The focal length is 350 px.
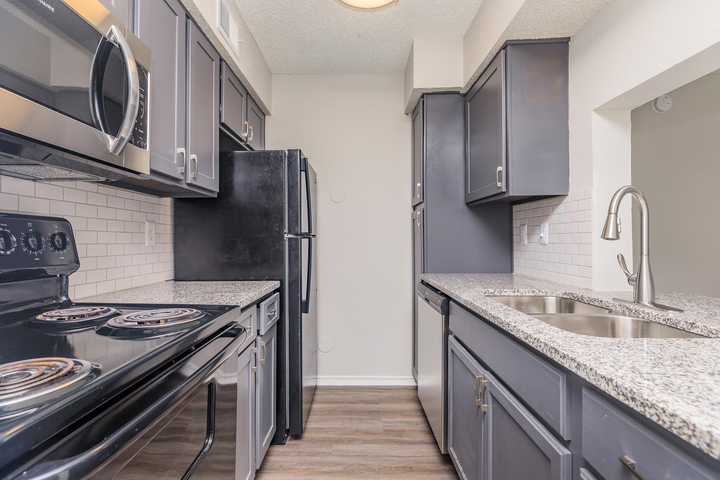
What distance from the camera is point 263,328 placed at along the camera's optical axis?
1.71 m

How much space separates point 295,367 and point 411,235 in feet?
4.59

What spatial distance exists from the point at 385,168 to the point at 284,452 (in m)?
2.14

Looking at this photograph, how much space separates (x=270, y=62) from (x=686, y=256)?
128 inches

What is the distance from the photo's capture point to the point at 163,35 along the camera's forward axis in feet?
4.55

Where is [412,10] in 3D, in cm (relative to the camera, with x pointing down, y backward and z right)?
(-138, -210, 32)

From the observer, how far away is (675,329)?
1.02 meters

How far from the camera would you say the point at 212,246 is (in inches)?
79.0

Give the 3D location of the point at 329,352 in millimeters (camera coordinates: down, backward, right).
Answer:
(943, -2914, -254)

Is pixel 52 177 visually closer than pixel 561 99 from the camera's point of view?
Yes

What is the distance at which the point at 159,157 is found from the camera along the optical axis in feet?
4.47

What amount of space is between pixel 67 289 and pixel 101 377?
0.83 meters

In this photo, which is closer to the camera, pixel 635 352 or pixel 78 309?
pixel 635 352

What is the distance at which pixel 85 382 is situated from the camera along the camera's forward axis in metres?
0.59

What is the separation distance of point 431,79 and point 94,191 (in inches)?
81.1

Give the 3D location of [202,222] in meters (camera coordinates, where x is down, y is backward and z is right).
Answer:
(-0.10, -2.02, -0.91)

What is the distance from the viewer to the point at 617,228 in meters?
1.16

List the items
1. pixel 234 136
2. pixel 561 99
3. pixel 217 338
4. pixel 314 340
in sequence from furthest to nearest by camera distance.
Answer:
pixel 314 340
pixel 234 136
pixel 561 99
pixel 217 338

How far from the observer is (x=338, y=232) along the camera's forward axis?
291 centimetres

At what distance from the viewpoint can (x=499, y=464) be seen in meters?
1.15

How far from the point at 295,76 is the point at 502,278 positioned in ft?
7.49

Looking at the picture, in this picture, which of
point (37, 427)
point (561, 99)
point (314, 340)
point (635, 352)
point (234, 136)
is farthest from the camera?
point (314, 340)

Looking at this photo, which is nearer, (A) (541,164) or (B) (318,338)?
(A) (541,164)
